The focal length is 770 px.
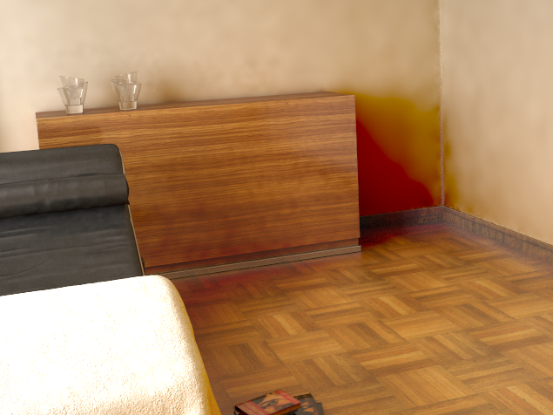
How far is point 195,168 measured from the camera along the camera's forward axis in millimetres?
4024

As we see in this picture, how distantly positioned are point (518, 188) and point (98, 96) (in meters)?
2.36

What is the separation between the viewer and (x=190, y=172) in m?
4.02

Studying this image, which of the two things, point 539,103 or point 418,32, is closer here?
point 539,103

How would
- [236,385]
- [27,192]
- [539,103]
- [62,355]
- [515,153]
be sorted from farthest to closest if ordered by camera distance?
[515,153]
[539,103]
[27,192]
[236,385]
[62,355]

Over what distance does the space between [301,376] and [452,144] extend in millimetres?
2432

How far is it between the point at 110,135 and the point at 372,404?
199 cm

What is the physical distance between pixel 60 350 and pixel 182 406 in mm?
362

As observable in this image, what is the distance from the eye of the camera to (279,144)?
4138mm

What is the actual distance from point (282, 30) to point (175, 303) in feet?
8.52

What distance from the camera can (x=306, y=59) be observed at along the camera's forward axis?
4553mm

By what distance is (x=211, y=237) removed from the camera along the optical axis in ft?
13.5

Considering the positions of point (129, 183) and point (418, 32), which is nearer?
point (129, 183)

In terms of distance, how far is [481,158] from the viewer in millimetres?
4514

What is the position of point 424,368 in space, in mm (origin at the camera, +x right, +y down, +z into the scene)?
(546, 590, 2852)

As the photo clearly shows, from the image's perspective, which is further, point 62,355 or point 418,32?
point 418,32

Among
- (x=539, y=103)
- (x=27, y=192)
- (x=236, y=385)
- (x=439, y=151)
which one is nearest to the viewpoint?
(x=236, y=385)

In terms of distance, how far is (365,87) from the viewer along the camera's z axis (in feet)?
15.4

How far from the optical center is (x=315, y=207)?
4271 millimetres

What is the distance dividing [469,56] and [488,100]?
0.32m

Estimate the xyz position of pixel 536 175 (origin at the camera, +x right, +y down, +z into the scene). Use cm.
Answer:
(138, -17, 403)

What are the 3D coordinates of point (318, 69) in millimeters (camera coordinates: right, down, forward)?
(252, -831, 4586)

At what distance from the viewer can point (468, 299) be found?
3.54 metres
